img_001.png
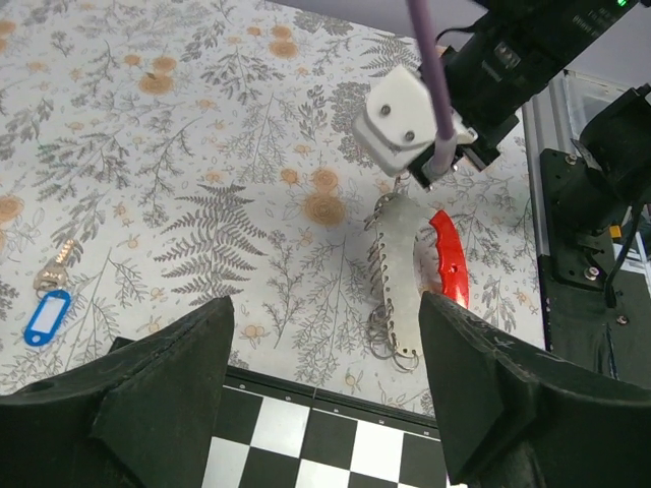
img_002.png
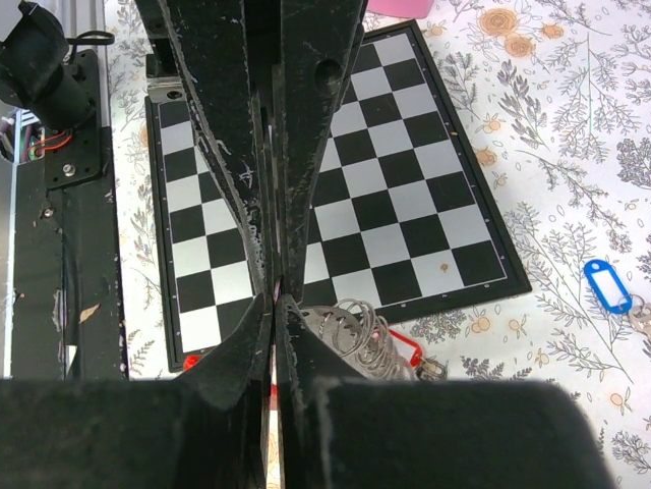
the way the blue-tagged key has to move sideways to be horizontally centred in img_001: right.
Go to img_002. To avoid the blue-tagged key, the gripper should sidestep left.
